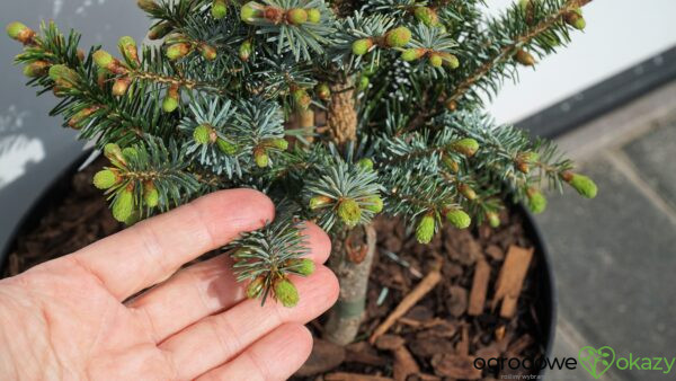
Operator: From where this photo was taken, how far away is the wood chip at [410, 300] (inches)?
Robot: 17.0 in
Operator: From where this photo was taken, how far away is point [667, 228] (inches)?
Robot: 20.8 in
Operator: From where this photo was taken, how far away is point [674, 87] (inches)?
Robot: 22.8 in
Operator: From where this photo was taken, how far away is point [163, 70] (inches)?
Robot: 11.8 in
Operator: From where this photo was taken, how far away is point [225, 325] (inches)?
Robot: 14.0 in
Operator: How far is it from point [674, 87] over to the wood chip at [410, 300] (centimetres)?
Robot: 24.1 cm
